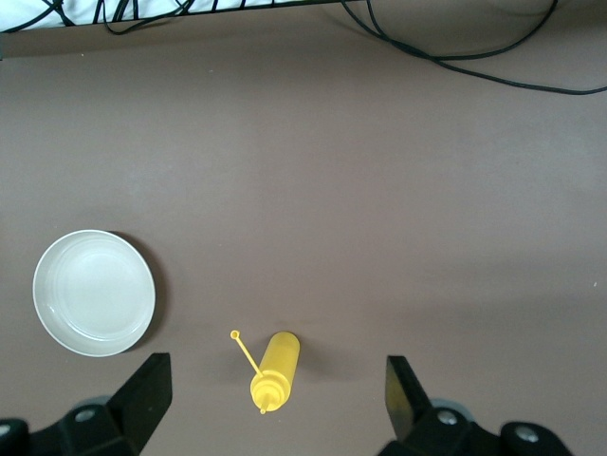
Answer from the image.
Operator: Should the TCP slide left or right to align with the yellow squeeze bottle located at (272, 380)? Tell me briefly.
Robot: The yellow squeeze bottle located at (272, 380)? left.
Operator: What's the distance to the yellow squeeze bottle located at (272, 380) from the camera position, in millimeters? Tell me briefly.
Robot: Somewhere near 417mm.
